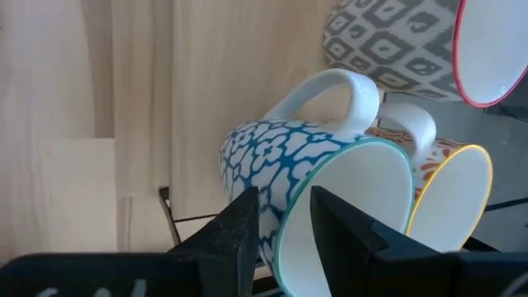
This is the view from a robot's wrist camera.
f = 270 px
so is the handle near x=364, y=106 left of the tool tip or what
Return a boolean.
False

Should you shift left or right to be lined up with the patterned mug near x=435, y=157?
My answer: right.

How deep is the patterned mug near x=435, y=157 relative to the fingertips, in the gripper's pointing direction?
Close to 0.051 metres.

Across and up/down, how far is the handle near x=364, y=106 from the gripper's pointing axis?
Shift 0.033 metres right and 0.033 metres up.

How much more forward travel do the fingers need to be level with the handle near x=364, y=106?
Around 0.019 metres to go.

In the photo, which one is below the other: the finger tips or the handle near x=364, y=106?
In the photo, the finger tips are below the handle near x=364, y=106.

